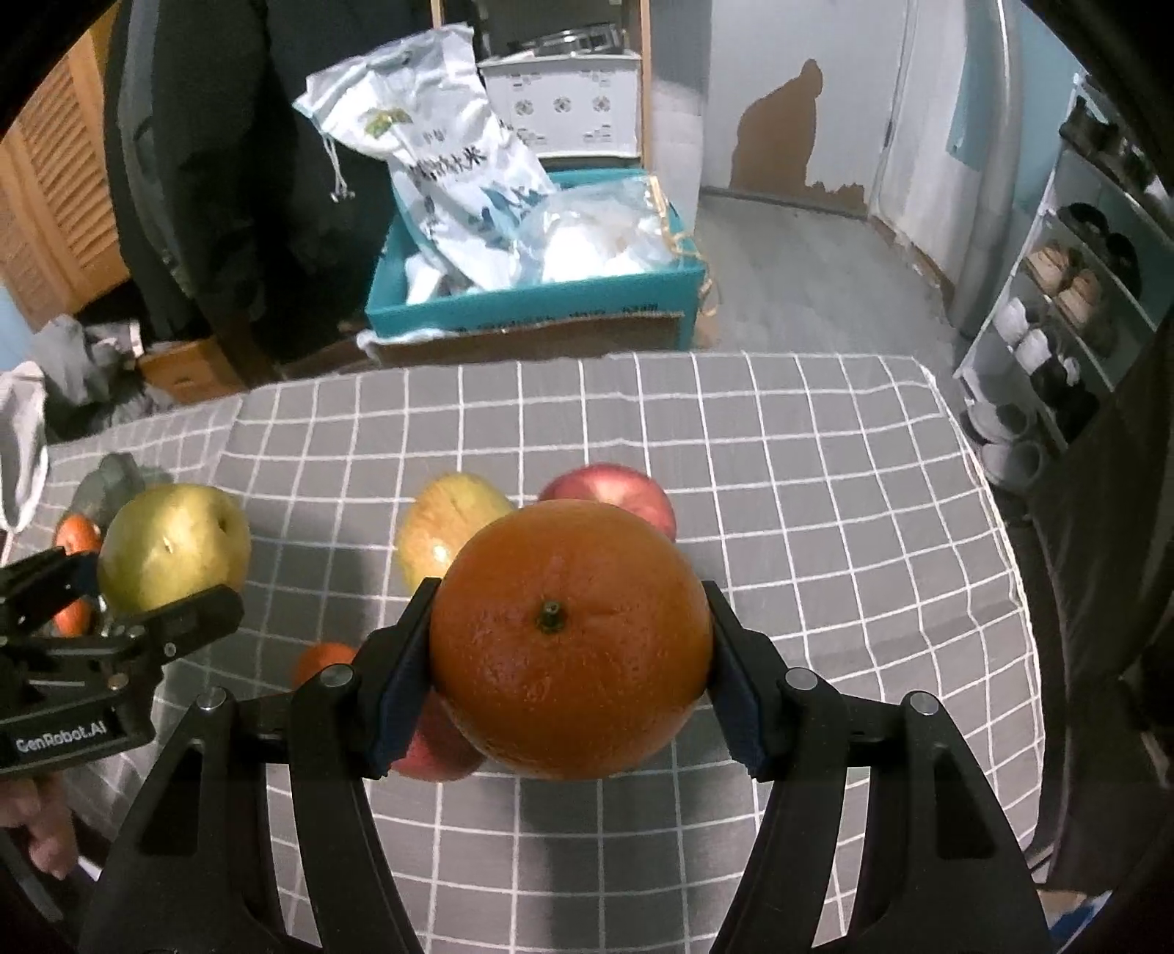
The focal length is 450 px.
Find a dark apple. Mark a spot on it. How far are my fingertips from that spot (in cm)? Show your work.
Where the fingertips would meet: pixel (571, 600), depth ≈ 12.9 cm
Dark apple: pixel (617, 485), depth ≈ 21.7 cm
Ahead = object depth - fingertip depth = 21.7 - 12.9 = 8.8 cm
Right of the fingertips ≈ 2.3 cm
Down from the fingertips ≈ -3.2 cm
Straight-line distance = √(ahead² + right² + down²) = √(8.8² + 2.3² + (-3.2)²) = 9.6 cm
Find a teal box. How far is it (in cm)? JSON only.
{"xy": [670, 289], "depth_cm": 42.1}
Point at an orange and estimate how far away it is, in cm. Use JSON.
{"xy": [572, 634], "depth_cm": 7.9}
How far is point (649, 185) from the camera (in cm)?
34.9
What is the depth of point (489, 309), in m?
0.418
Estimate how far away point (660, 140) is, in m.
0.782
